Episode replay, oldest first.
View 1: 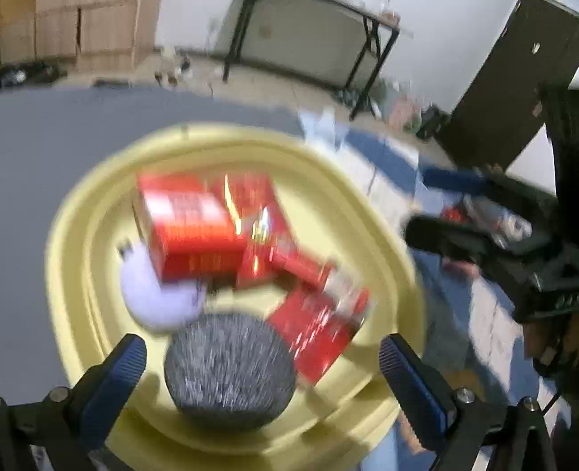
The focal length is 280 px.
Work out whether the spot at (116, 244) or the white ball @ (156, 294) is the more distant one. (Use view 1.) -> Looks like the spot at (116, 244).
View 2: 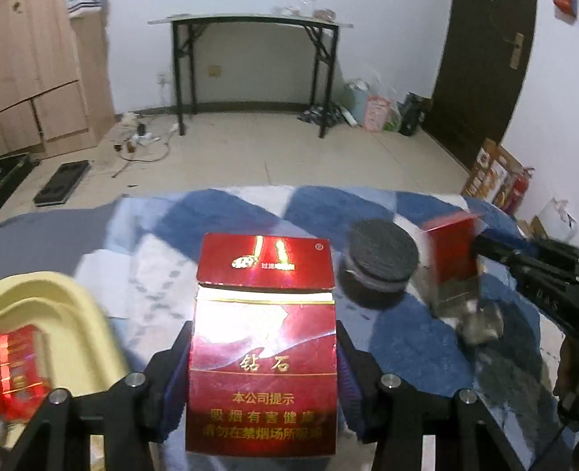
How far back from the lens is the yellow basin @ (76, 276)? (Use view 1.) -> Somewhere near 0.138m.
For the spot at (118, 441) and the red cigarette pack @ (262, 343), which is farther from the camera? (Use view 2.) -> Farther: the red cigarette pack @ (262, 343)
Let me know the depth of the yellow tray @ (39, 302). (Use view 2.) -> About 0.175m from the camera.
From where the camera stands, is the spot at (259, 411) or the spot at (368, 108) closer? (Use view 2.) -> That's the spot at (259, 411).
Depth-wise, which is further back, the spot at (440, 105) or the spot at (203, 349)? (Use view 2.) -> The spot at (440, 105), I'd say.
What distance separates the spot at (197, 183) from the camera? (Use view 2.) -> It's roughly 1.146m from the lens.
